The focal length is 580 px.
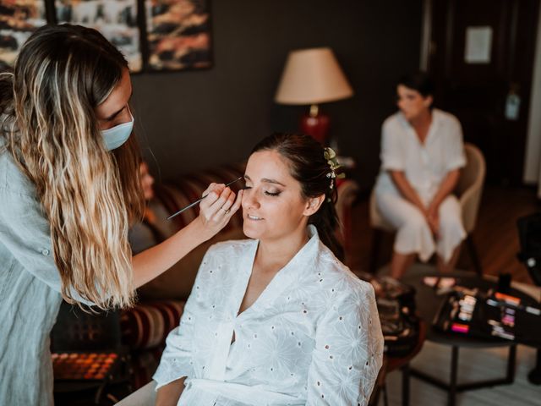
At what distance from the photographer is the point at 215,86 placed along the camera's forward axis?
11.0ft

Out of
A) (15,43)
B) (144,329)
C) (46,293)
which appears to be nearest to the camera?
(46,293)

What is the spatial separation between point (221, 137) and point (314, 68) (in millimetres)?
697

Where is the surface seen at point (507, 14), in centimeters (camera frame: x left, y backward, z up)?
(-202, -490, 160)

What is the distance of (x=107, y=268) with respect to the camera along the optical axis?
1241 mm

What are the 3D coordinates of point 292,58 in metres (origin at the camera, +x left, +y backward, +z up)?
(-0.14, -3.52, 0.88)

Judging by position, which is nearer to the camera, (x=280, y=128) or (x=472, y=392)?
(x=472, y=392)

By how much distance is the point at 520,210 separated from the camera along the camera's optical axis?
15.1 ft

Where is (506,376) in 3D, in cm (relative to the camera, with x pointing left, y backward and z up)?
(-100, -245, -74)

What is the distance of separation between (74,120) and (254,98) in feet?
8.57

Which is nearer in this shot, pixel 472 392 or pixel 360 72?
pixel 472 392

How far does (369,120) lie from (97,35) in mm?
3858

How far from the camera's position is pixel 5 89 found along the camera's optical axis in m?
1.20

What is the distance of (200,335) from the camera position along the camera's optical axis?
1.50m

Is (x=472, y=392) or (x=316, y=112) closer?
(x=472, y=392)

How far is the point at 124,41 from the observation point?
2.76m

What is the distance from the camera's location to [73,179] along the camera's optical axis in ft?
3.71

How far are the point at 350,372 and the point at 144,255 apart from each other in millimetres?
563

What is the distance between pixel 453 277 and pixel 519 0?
3274mm

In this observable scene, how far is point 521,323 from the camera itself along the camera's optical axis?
210cm

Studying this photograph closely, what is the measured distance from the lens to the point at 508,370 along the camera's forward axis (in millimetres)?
2422

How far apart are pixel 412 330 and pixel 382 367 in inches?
12.8

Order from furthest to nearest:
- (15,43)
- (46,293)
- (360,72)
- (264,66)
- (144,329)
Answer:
(360,72) > (264,66) > (15,43) > (144,329) > (46,293)
